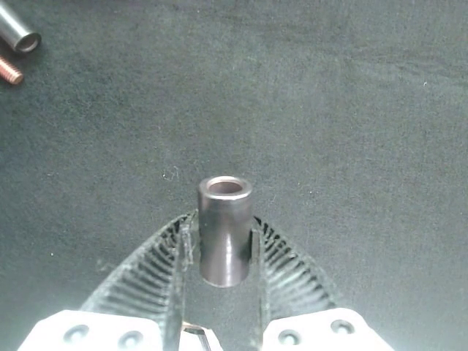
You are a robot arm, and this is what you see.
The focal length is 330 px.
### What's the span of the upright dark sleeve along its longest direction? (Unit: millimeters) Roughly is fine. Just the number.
40

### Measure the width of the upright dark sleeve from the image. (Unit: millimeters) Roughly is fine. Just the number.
18

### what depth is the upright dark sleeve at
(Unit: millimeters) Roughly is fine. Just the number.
108

